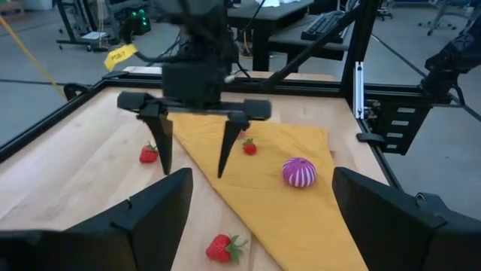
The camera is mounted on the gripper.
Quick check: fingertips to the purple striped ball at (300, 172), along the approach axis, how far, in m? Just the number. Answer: 0.253
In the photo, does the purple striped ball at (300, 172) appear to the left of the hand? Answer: Nope.
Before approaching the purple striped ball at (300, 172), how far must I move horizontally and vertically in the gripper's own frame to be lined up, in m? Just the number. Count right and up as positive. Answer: 0.082, -0.132
